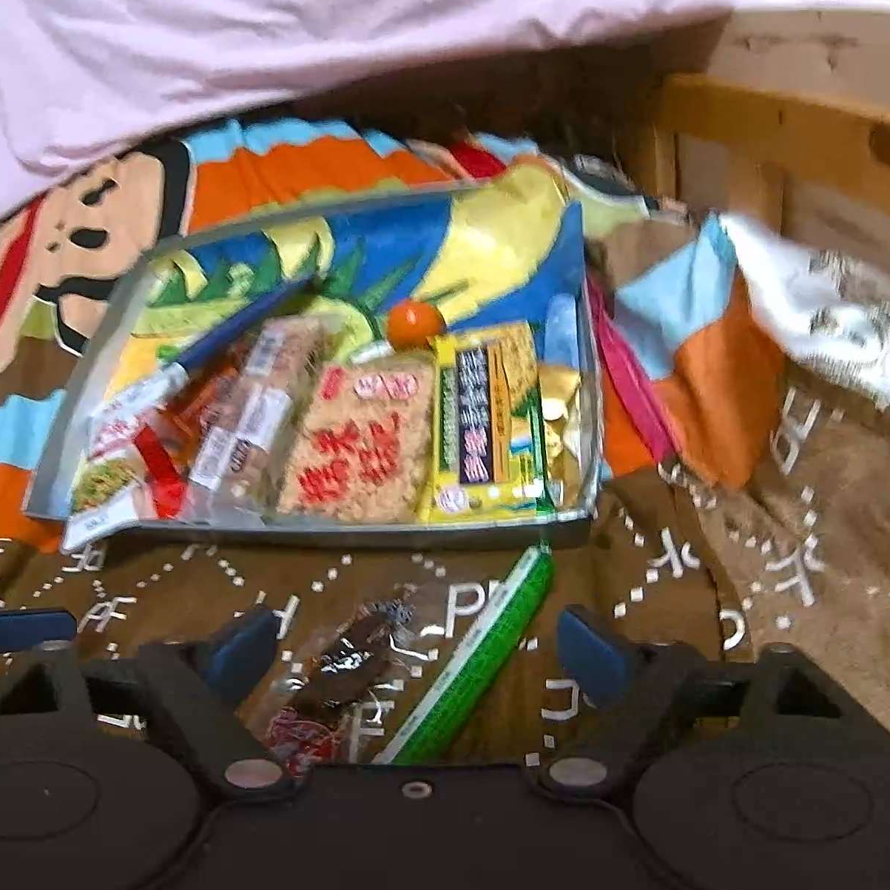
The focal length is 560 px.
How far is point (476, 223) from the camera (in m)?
0.354
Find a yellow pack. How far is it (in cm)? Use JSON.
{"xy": [490, 453], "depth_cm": 24.6}
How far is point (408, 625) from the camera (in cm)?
22.0
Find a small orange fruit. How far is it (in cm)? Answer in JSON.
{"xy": [412, 322], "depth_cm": 29.7}
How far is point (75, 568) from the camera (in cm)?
30.3
